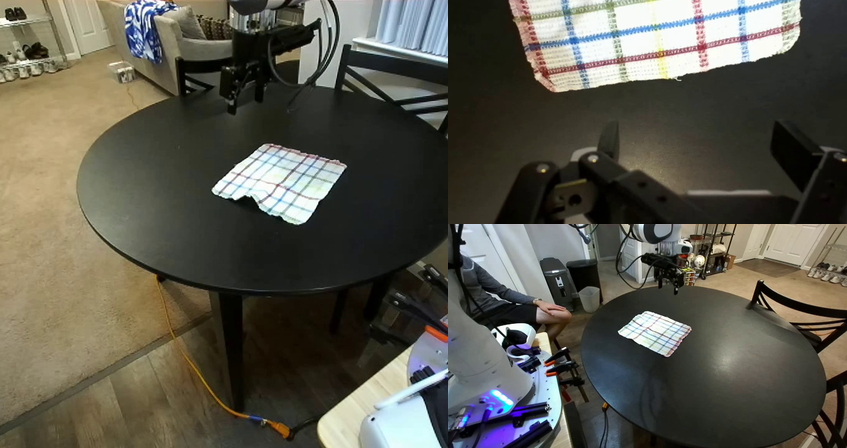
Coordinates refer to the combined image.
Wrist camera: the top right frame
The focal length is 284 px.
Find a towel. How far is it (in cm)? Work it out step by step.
Pixel: (657, 23)
Opposite edges: (518, 28), (800, 28)
Apparent size = 800 - 518 = 282 px
Physical size ≈ 28.8 cm
Distance = focal length · physical size / apparent size = 284 · 28.8 / 282 = 29.0 cm
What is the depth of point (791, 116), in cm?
34.2
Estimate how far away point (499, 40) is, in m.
0.292
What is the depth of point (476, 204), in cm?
38.9
